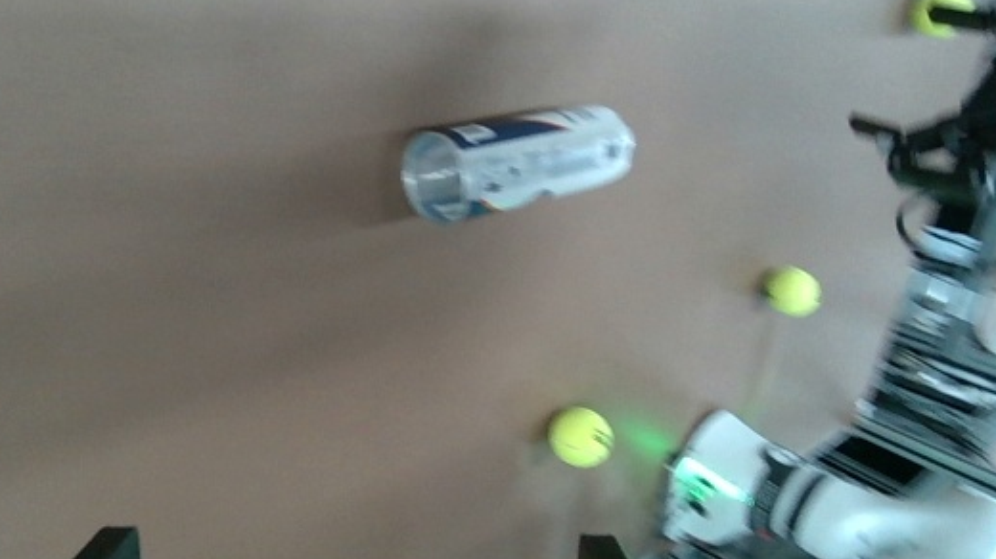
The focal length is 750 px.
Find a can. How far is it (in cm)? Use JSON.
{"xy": [516, 161], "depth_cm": 59.1}
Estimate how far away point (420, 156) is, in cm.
59.9
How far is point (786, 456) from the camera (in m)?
1.07
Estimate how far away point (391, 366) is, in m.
0.68
